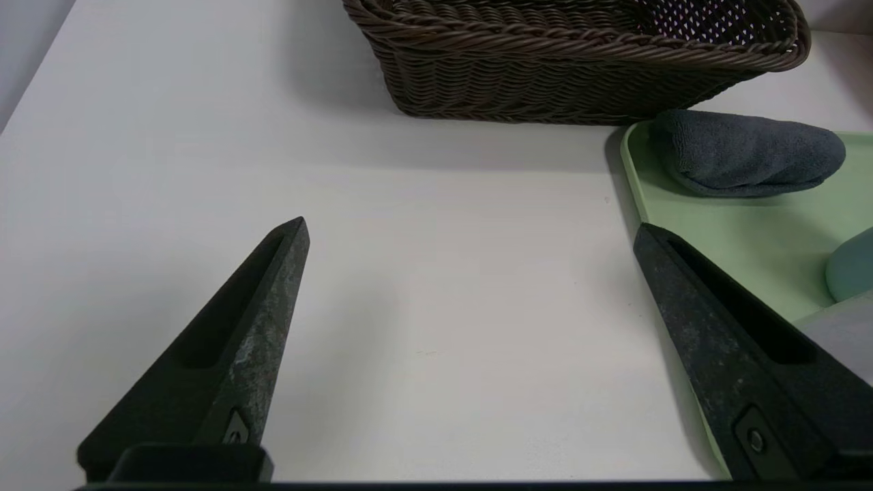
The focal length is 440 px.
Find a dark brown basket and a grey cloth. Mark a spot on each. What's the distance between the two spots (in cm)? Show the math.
Dark brown basket: pixel (583, 62), depth ≈ 26.5 cm
Grey cloth: pixel (734, 155), depth ≈ 29.6 cm
Gap across the image ≈ 12.4 cm
Depth gap = 29.6 - 26.5 = 3.1 cm
Distance = √(gap across the image² + depth gap²) = √(12.4² + 3.1²) = 12.8 cm
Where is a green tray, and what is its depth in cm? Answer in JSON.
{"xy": [768, 237], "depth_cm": 31.8}
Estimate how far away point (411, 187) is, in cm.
30.5
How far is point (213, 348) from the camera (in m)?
0.079
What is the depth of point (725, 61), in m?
0.259
